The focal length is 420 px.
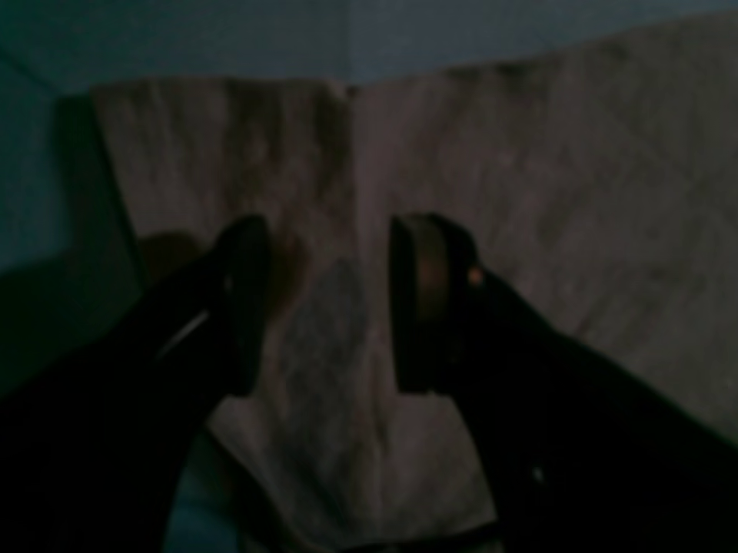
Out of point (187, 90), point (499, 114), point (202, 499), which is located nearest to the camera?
point (187, 90)

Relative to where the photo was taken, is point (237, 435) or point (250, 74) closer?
point (250, 74)

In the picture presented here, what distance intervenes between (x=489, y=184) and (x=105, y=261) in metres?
0.13

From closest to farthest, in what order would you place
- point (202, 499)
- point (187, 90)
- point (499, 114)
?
point (187, 90) < point (499, 114) < point (202, 499)

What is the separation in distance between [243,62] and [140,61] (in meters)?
0.03

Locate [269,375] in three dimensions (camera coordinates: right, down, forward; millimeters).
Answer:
(-37, 36, 151)

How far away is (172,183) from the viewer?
12.5cm

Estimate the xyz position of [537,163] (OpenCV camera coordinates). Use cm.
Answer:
(5.7, -3.8, 14.6)

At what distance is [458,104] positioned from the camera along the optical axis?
13.5 centimetres

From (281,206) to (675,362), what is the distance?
17.5cm

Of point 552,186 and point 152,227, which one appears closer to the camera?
point 152,227

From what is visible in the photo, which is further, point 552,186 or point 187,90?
point 552,186

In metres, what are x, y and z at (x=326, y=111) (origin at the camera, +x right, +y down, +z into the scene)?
(-0.013, -0.050, 0.128)

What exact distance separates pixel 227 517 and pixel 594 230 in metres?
0.18

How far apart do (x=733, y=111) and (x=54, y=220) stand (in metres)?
0.23

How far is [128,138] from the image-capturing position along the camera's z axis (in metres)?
0.12

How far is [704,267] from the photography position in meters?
0.17

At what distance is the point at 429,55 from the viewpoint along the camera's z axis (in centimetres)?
12.9

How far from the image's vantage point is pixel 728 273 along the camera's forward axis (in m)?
0.17

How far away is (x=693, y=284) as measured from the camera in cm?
17.2

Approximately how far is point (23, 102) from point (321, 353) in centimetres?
11.9

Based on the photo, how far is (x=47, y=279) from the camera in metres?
0.13

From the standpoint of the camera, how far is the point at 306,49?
0.12 metres
